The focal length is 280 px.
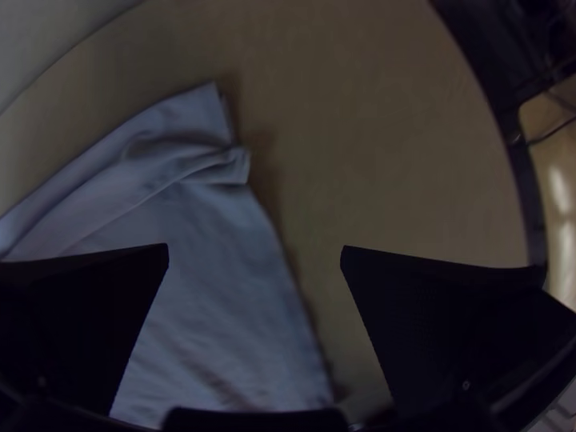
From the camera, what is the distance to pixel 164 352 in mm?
278

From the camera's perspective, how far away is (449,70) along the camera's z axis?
0.852ft

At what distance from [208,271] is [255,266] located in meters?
0.050

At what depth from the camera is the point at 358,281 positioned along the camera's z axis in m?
0.098

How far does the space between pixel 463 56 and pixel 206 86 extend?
0.326 meters

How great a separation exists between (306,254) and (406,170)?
13.7 centimetres

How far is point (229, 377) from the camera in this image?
280 millimetres

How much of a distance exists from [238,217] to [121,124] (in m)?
0.181

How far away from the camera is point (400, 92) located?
0.264 metres

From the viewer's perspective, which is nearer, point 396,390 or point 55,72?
point 396,390

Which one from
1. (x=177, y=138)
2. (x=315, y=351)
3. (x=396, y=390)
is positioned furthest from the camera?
(x=315, y=351)

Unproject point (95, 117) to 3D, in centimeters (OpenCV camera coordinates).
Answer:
(-23.9, -11.9, 26.5)

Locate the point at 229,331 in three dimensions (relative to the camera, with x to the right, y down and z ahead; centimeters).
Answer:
(-6.0, 12.8, 27.8)

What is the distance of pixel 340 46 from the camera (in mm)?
261

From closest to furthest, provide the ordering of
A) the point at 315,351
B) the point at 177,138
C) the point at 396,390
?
the point at 396,390 → the point at 177,138 → the point at 315,351

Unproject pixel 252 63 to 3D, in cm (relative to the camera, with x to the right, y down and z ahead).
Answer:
(-3.6, -16.5, 26.4)

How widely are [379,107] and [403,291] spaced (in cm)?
24.5

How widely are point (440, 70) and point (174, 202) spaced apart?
13.53 inches

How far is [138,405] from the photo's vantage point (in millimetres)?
284

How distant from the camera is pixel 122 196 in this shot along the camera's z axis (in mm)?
260

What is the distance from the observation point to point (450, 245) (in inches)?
10.79

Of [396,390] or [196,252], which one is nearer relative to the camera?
[396,390]

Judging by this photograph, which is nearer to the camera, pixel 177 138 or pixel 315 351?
pixel 177 138
